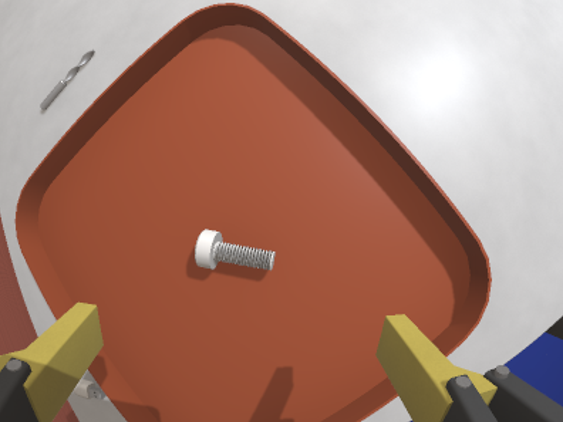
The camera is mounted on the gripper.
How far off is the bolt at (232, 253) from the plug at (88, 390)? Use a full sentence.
The straight-line distance between the plug at (88, 390) and the bolt at (232, 253) is 0.170m.
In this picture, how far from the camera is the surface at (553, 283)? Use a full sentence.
The surface at (553, 283) is at a depth of 0.175m.
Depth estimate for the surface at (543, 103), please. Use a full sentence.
Looking through the camera, the surface at (543, 103) is about 0.183m away.
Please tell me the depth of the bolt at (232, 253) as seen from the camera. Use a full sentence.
Judging by eye, the bolt at (232, 253) is 0.181m from the camera.
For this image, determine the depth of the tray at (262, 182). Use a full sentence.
The photo places the tray at (262, 182) at a depth of 0.198m.
